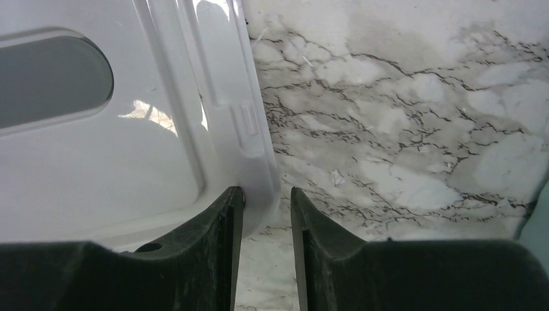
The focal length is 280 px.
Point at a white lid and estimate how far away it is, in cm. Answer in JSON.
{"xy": [115, 168], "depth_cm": 15.2}
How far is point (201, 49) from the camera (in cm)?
13.5
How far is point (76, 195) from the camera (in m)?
0.157
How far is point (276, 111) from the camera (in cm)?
15.1
